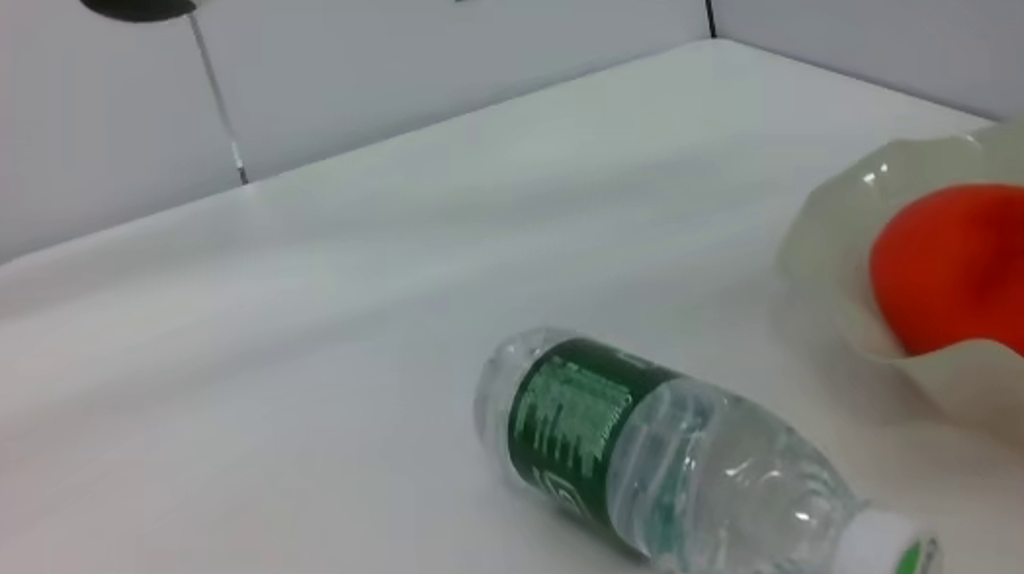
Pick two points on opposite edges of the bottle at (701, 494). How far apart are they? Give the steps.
True span ≈ 6.1 cm
Edges: (664, 569), (748, 401)
Span in the image = √((748 - 664)² + (569 - 401)²) = 188 px
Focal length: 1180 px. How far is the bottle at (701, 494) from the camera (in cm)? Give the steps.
Distance = focal length · true span / span in the image = 1180 · 6.1 / 188 = 38.3 cm
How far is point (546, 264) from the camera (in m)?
0.660
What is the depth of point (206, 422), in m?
0.574
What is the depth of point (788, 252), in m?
0.491
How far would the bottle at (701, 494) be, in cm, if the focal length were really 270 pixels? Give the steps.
Distance = focal length · true span / span in the image = 270 · 6.1 / 188 = 8.8 cm
